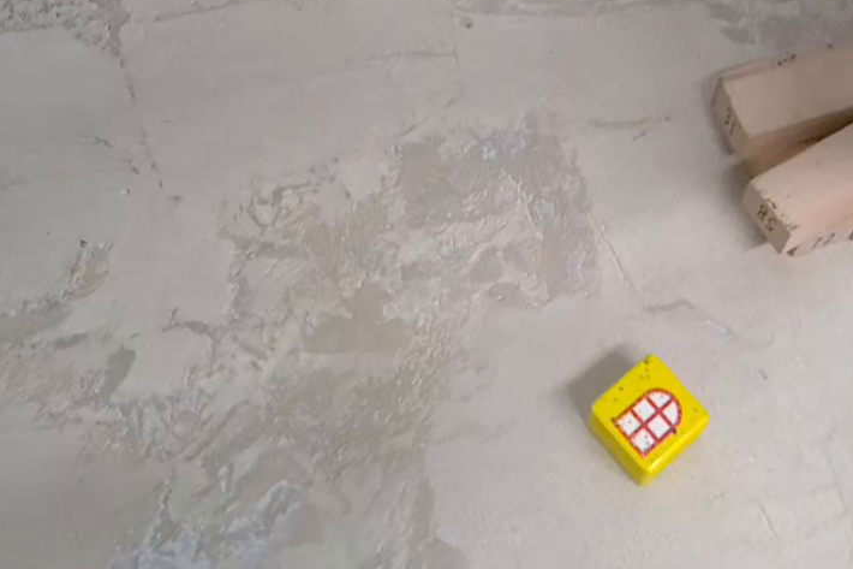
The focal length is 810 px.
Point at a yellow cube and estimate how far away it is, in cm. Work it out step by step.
Pixel: (651, 414)
Endpoints: (611, 452), (683, 386)
Apparent size = sqrt((683 - 611)**2 + (452 - 386)**2) = 98 px
Actual size ~ 3.2 cm
Depth = focal length * actual size / apparent size = 810 * 3.2 / 98 = 26.4 cm
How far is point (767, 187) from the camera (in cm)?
29.1
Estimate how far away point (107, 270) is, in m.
0.313
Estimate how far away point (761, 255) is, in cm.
31.3
